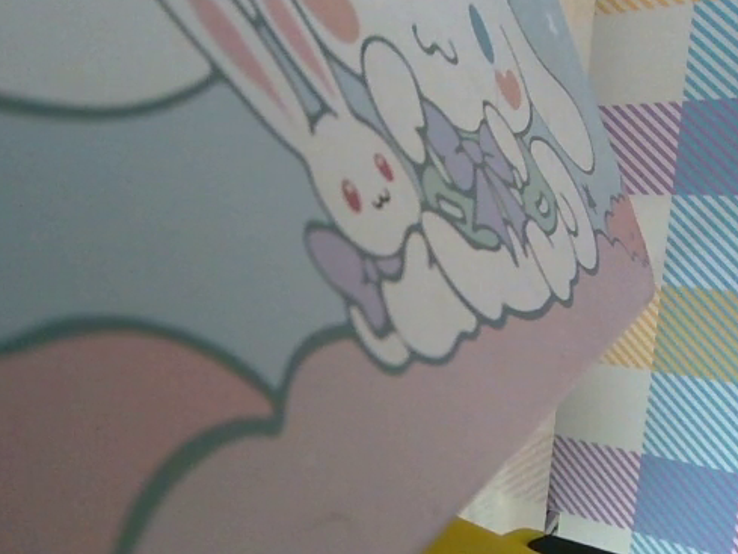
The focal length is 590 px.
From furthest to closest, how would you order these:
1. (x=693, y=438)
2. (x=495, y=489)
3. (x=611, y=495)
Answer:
(x=611, y=495) > (x=693, y=438) > (x=495, y=489)

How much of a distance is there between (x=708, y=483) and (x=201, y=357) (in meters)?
0.68

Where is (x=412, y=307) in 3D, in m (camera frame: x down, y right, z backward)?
(0.004, 0.005, -0.073)

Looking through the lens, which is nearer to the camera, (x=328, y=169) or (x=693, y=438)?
(x=328, y=169)

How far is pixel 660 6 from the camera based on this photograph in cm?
59.3

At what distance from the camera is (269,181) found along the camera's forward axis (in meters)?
0.06

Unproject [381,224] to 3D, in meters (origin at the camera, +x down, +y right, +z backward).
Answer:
(-0.006, 0.001, -0.074)

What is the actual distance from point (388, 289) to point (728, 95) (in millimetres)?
620

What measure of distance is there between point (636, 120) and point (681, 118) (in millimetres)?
39

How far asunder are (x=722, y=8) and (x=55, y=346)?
677mm

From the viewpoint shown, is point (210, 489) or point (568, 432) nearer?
point (210, 489)

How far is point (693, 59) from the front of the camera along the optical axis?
582 mm

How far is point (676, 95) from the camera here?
59.1 cm

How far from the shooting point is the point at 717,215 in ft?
1.90

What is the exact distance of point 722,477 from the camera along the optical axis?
59.1 centimetres

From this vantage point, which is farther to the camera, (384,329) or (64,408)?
(384,329)

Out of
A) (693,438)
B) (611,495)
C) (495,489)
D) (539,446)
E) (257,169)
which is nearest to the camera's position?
(257,169)

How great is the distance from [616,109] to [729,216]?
14.9 cm

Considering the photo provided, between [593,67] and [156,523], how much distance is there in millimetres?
673

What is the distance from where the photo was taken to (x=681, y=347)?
23.64 inches

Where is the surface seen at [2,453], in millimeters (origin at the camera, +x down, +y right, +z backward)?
(12, -25, -38)

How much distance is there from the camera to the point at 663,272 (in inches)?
23.83

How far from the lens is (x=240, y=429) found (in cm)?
5.1
